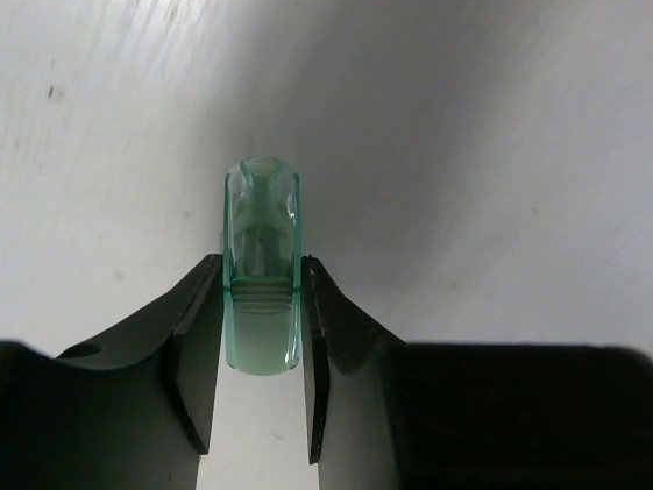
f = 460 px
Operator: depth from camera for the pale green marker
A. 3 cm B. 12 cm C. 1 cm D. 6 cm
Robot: B. 12 cm
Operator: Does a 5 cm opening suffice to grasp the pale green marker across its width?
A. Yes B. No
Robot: A. Yes
